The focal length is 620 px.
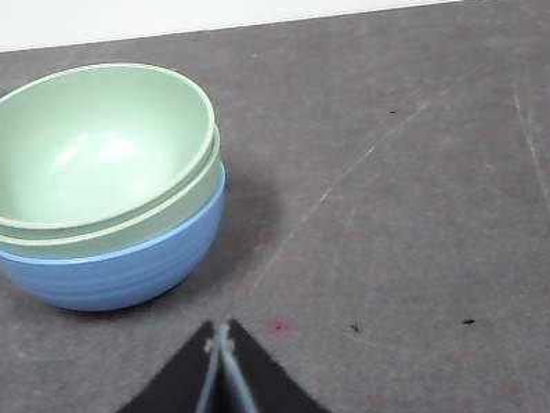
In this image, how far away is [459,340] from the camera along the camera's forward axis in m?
0.296

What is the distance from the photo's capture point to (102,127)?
0.370 m

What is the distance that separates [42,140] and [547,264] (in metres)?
0.287

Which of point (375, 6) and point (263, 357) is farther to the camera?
point (375, 6)

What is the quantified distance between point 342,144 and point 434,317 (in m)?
0.191

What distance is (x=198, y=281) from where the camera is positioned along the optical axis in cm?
34.7

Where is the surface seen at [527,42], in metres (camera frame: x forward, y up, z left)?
(0.608, 0.153, -0.233)

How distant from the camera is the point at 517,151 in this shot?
0.440 meters

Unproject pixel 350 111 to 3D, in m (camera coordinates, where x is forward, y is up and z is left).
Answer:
(0.519, 0.078, -0.061)

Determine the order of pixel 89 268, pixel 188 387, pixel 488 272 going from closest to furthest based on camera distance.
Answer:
1. pixel 188 387
2. pixel 89 268
3. pixel 488 272

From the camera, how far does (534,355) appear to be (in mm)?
285

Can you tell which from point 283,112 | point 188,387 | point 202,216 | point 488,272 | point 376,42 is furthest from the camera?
point 376,42

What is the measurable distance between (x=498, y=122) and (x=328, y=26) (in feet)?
0.962

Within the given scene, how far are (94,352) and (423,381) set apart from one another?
156 millimetres

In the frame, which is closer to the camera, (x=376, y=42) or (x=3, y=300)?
(x=3, y=300)

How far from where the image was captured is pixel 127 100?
36.3 cm

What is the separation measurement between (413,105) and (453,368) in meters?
0.281

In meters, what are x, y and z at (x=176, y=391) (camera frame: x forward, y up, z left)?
(0.096, -0.029, 0.015)

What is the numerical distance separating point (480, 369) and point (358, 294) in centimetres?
7.0

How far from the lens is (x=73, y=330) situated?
318 mm

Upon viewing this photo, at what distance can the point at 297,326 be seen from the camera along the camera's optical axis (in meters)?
0.310

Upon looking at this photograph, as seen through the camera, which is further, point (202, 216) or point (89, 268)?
point (202, 216)

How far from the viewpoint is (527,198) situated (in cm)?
39.0
